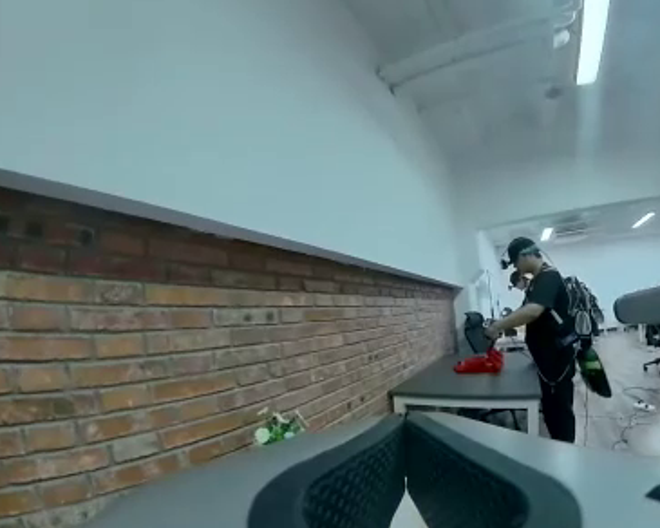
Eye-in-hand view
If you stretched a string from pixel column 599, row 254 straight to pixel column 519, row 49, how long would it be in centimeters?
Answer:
446 centimetres
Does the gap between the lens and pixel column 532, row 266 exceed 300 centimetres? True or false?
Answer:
false
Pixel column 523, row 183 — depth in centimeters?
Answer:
249 centimetres
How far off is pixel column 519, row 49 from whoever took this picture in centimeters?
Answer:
124 centimetres
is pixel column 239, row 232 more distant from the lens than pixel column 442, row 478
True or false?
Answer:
true
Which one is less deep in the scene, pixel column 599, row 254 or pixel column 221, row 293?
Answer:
pixel column 221, row 293
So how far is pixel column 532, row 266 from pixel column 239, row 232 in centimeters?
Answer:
177 centimetres
